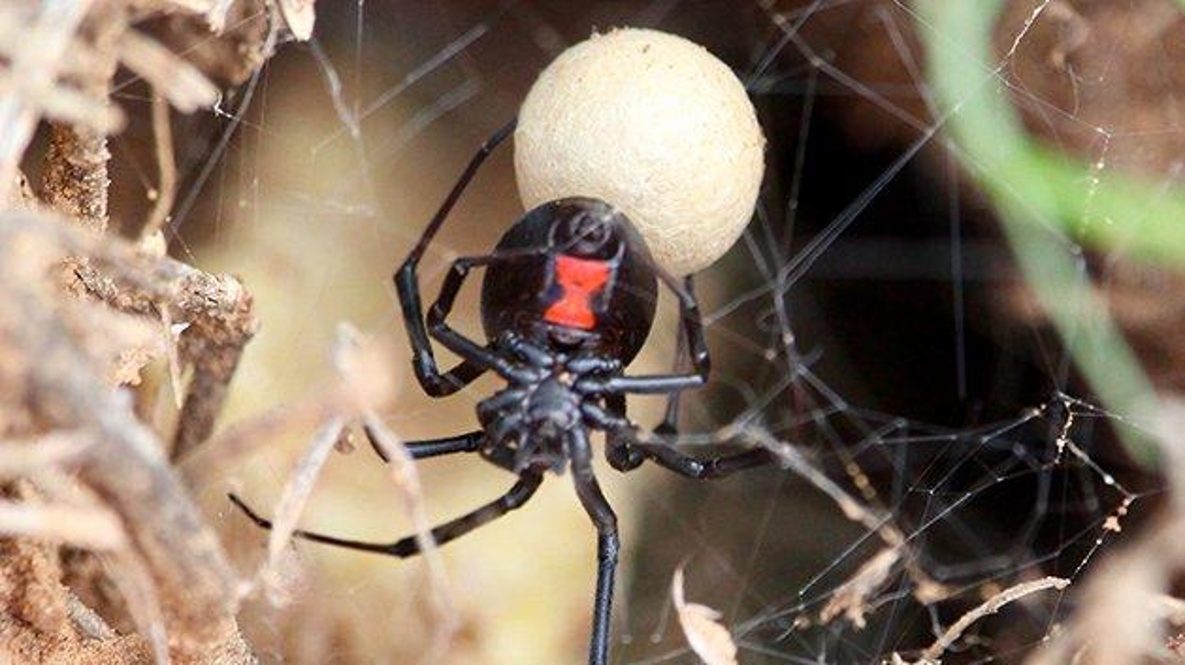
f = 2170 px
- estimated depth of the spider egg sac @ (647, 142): 10 cm
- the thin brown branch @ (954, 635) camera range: 9 cm
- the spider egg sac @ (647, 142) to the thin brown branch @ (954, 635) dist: 3 cm
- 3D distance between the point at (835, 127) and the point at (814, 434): 2 cm
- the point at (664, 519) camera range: 13 cm
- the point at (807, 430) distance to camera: 13 cm
